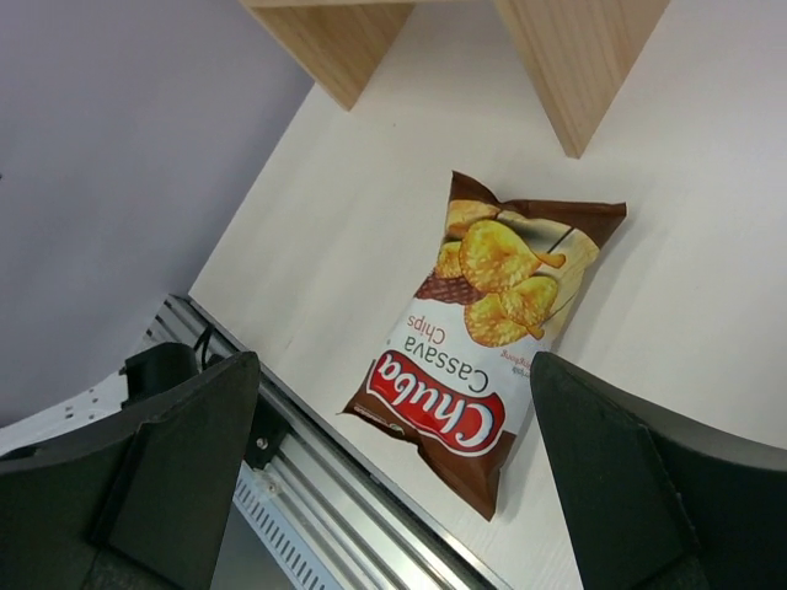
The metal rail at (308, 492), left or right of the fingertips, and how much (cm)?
left 10 centimeters
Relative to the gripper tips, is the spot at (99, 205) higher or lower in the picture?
higher
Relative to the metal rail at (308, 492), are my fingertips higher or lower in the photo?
higher
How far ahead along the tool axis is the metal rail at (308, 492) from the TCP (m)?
about 0.10 meters
